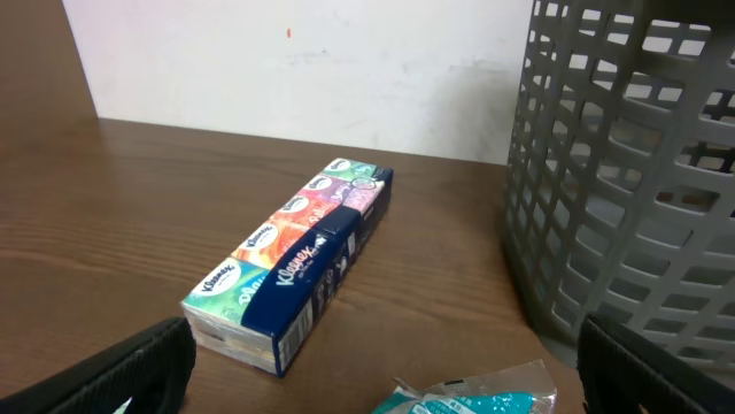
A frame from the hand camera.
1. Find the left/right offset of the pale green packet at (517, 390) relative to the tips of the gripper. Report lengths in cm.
Right 7.3 cm.
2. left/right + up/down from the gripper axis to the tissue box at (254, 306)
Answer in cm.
Left 7.7 cm and down 9.7 cm.
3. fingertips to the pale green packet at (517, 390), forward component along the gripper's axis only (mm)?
52 mm.
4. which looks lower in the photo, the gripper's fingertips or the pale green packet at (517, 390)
The pale green packet at (517, 390).
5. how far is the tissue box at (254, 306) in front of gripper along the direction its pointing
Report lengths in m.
0.124 m.
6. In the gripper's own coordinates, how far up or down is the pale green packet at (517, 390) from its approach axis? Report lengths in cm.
Down 8.7 cm.
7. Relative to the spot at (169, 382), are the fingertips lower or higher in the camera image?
Higher.
